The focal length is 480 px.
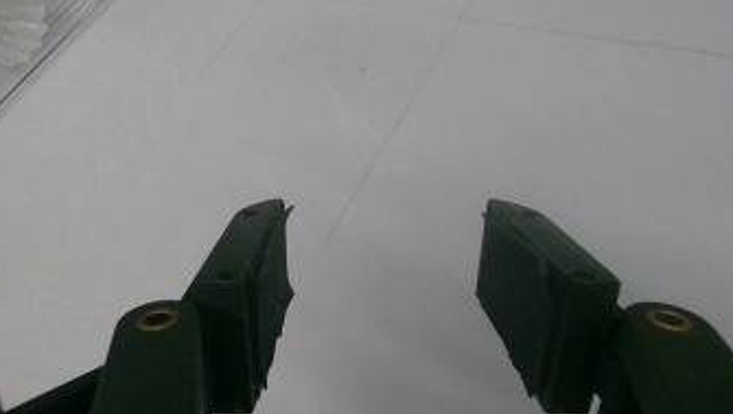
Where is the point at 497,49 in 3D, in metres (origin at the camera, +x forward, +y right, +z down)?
(0.222, 0.060, -0.072)

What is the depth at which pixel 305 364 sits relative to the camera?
163 mm

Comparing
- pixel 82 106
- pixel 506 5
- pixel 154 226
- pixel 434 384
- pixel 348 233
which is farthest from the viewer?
pixel 82 106

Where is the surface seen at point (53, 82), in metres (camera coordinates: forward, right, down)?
(0.285, -0.192, -0.077)

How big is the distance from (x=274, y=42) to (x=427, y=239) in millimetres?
148

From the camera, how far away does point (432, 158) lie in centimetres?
19.7

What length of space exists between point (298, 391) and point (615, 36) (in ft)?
0.64

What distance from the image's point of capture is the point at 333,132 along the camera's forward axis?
21.6 centimetres

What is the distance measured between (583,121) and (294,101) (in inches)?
5.02

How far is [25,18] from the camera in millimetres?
309

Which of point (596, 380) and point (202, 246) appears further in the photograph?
point (202, 246)

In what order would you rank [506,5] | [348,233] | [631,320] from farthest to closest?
[506,5] > [348,233] > [631,320]

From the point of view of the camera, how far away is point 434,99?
0.21 meters

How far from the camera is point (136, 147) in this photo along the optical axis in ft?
0.78

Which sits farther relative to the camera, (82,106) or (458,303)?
(82,106)

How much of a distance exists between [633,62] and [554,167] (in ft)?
0.20

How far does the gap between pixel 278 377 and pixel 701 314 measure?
0.14m

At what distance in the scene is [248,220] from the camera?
9.6 centimetres

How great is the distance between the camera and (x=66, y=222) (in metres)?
0.22

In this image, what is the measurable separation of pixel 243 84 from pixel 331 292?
0.13 metres

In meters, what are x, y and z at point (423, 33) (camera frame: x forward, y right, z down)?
(0.238, 0.028, -0.085)

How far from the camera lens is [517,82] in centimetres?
21.0

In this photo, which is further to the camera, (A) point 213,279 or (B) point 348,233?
(B) point 348,233
